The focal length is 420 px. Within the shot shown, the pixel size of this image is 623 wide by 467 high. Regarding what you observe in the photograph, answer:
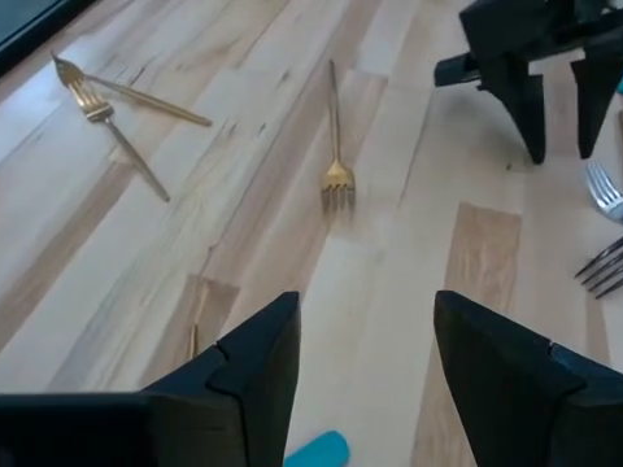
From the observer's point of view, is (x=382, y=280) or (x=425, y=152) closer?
(x=382, y=280)

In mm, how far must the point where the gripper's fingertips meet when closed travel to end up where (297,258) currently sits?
196

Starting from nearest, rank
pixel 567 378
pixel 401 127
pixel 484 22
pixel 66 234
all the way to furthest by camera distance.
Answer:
1. pixel 567 378
2. pixel 484 22
3. pixel 66 234
4. pixel 401 127

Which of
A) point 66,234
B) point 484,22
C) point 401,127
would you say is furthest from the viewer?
point 401,127

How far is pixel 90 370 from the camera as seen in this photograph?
267 mm

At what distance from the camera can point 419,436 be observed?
0.228 metres

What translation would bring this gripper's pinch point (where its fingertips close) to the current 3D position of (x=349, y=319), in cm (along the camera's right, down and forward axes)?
(1.0, 3.6, 16.3)

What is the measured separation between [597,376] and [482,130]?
343 millimetres

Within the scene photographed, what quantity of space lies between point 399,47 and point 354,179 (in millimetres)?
198

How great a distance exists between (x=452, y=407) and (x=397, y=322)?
0.059 m

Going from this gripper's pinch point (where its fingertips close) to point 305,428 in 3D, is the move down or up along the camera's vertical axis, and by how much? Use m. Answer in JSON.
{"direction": "down", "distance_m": 0.090}

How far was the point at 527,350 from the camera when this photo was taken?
0.070 meters

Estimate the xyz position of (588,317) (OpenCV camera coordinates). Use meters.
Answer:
(0.177, 0.053, 0.259)

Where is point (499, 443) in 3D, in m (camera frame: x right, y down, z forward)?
(0.034, 0.038, 0.074)

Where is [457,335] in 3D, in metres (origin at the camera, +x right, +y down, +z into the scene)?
(0.032, 0.022, 0.090)

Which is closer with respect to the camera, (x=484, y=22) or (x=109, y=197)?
(x=484, y=22)

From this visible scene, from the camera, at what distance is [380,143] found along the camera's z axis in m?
0.366

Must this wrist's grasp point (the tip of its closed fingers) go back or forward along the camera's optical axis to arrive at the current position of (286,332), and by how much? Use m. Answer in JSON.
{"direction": "back", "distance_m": 0.024}

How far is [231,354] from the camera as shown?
7.1 cm

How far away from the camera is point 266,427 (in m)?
0.072

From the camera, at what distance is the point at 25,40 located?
49.0 centimetres

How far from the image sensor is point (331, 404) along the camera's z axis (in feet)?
0.796

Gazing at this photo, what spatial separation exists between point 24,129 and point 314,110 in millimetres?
280

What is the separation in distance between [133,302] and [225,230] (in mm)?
82

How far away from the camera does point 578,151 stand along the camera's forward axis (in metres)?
0.343

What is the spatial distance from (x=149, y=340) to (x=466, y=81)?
31.0 centimetres
